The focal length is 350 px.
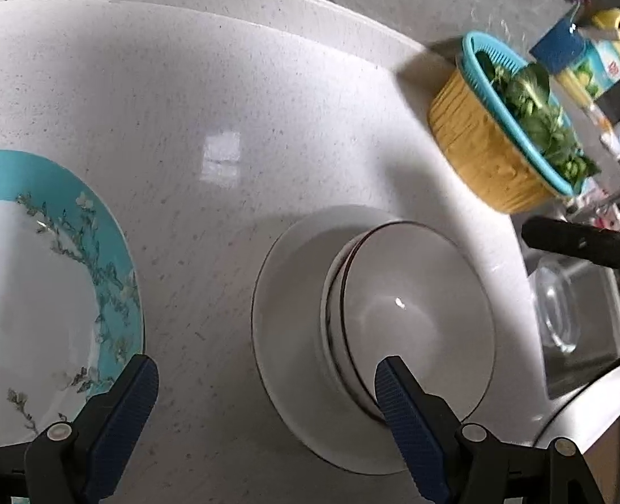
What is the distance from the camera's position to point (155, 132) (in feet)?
0.822

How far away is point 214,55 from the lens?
1.071 feet

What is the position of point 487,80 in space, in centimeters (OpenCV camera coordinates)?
(21.1, -20.0, 33.9)

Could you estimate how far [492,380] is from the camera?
0.317 metres

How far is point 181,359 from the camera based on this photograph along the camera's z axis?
7.53 inches

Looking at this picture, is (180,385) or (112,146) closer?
(180,385)

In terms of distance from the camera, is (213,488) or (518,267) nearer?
(213,488)

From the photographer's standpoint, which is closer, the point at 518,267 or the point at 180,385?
the point at 180,385

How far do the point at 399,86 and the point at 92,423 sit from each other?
1.716ft

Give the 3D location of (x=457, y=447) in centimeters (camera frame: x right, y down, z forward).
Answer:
(3.7, 4.5, 7.0)

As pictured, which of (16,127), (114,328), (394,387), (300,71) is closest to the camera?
(394,387)

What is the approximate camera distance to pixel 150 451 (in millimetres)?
160

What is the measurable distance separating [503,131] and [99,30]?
1.515ft

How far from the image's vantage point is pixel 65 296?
164 mm

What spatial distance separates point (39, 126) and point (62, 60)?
98mm

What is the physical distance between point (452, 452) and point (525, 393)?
37.2 cm

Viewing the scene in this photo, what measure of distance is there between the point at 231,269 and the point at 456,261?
0.144m

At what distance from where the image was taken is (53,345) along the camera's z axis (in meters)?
0.152

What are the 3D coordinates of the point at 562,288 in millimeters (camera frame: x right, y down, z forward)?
(735, 85, 827)

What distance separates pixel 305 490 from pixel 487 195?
1.346 feet

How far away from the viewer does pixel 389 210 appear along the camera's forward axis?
32.3 centimetres

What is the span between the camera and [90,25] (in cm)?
28.1

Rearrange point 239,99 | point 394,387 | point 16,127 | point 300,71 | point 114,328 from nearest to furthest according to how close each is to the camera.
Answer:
point 394,387 < point 114,328 < point 16,127 < point 239,99 < point 300,71
